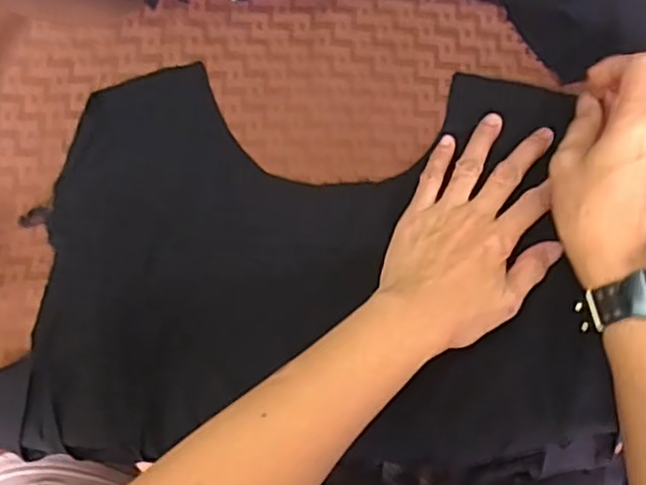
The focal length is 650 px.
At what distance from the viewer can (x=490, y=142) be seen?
466 millimetres

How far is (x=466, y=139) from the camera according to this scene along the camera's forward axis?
1.546 feet

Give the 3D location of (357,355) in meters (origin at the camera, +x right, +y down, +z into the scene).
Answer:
(0.020, 0.063, 0.357)

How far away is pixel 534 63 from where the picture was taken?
49.8cm

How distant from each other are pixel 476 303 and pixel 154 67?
0.940ft

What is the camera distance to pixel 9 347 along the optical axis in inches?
16.47

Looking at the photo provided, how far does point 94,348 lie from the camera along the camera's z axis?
413 millimetres

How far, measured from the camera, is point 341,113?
48.4 cm

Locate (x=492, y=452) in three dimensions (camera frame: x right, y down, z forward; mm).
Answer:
(118, 146, 435)

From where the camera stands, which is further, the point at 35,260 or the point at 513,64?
the point at 513,64

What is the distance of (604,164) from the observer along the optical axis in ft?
1.265

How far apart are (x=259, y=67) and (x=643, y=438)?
0.357 meters

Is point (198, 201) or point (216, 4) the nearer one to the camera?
point (198, 201)

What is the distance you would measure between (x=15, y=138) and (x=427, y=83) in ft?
0.970

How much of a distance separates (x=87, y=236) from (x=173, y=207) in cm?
5.9

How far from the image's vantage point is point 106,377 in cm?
41.0

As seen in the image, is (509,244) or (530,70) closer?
(509,244)

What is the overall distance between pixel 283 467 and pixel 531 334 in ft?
0.666

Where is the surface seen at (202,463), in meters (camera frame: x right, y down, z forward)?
(-0.057, 0.105, 0.303)

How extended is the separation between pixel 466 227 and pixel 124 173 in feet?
0.764

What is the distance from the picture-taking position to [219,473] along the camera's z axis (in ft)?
0.981
